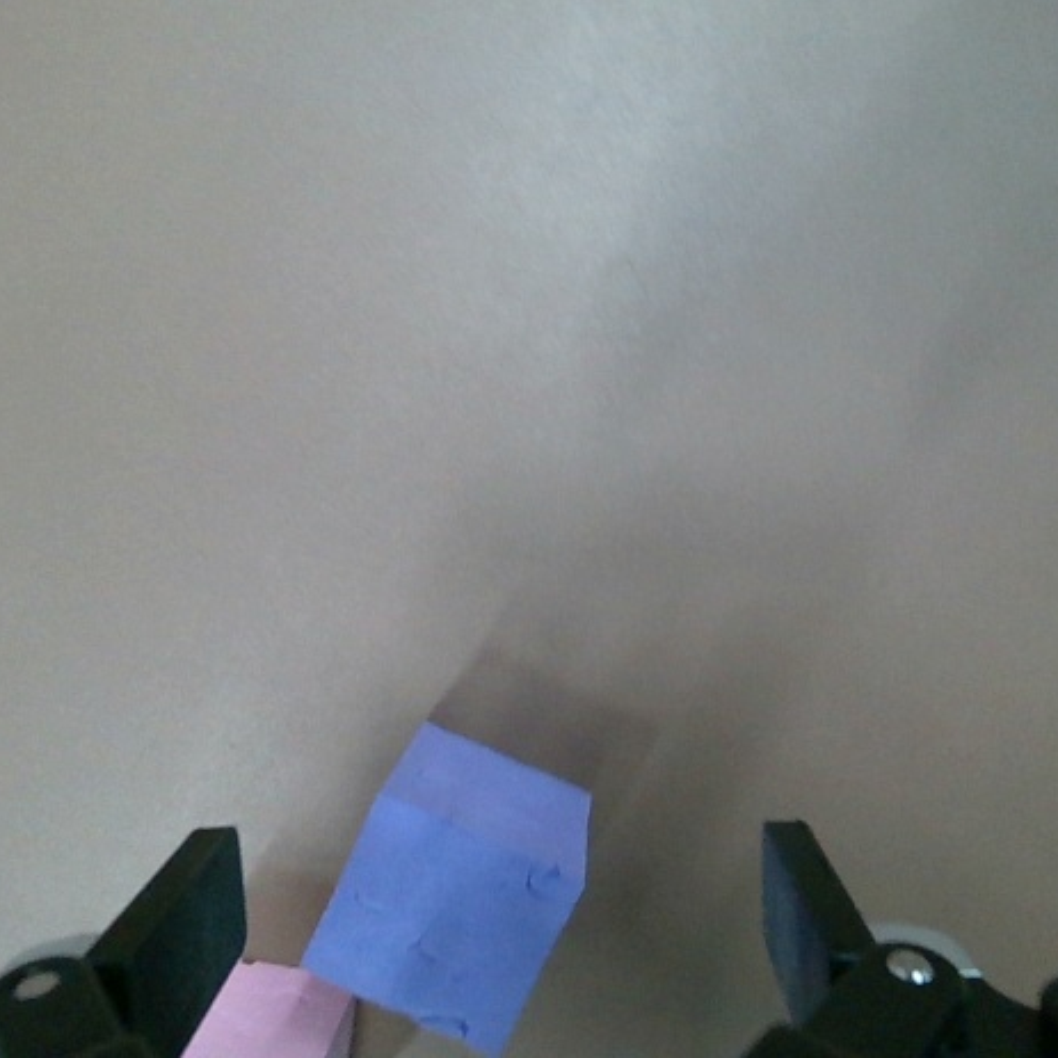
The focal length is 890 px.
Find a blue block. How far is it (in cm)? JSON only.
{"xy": [462, 876], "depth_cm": 24.1}
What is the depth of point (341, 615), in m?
0.295
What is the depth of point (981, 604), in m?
0.284
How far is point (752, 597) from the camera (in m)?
0.288
